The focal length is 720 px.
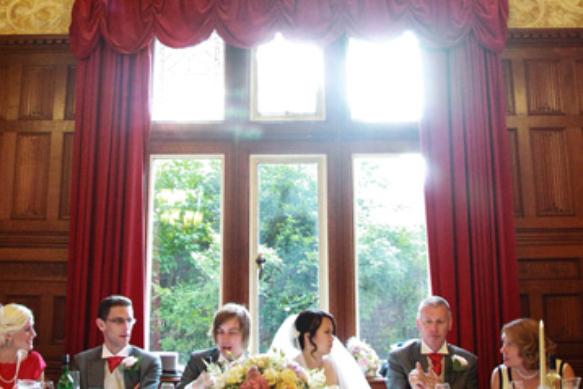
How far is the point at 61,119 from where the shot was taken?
608cm

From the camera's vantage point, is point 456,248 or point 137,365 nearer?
point 137,365

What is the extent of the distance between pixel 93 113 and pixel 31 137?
2.13 ft

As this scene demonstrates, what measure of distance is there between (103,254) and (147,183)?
783 millimetres

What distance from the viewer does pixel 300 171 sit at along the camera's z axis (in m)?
6.25

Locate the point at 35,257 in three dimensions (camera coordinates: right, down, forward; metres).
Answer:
(-2.13, 0.52, 5.92)

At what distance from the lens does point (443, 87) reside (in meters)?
6.01

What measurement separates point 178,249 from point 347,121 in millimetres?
1833

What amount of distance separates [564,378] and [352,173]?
251 cm

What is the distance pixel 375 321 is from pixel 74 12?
3.62 metres

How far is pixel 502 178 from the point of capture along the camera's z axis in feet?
19.2

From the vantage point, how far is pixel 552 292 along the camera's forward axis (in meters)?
5.93

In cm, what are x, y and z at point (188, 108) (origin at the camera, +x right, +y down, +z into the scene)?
(-92, -77, 631)

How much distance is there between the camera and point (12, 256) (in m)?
5.92

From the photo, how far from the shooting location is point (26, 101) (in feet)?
20.1

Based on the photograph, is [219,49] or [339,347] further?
[219,49]

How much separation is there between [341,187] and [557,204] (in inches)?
70.5

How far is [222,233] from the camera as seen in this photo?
6119 millimetres

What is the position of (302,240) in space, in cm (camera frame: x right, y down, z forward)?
(9, 38, 615)

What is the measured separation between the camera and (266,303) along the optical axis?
19.9 feet

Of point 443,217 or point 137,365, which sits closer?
point 137,365
